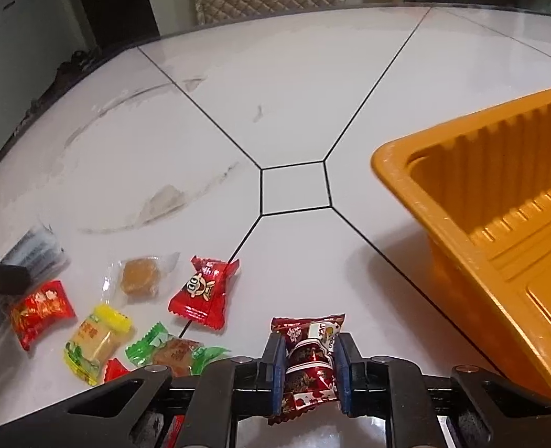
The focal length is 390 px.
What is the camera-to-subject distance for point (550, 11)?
855 millimetres

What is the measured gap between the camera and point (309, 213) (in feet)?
0.805

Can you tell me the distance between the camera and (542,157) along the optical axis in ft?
0.668

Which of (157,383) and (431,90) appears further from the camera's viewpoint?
(431,90)

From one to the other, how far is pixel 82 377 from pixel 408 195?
0.195 metres

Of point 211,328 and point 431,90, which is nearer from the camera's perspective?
point 211,328

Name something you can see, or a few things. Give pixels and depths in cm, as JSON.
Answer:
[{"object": "ribbed orange plastic tray", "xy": [510, 201], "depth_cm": 21.0}, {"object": "dark red foil sweet", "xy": [308, 363], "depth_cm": 12.9}]

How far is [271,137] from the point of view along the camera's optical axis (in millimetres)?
304

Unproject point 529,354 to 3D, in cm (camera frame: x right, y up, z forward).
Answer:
(8.1, -4.1, 10.2)

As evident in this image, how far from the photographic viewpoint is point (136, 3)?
2462 millimetres

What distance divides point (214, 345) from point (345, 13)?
46.8 centimetres

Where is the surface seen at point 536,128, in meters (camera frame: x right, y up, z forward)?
(0.151, 0.059, 0.190)

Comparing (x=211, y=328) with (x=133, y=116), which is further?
(x=133, y=116)

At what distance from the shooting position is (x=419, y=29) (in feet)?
1.382

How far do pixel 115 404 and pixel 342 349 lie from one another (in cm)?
7.0

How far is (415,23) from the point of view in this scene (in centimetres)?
43.6

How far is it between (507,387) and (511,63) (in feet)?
1.333

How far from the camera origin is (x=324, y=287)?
209 mm
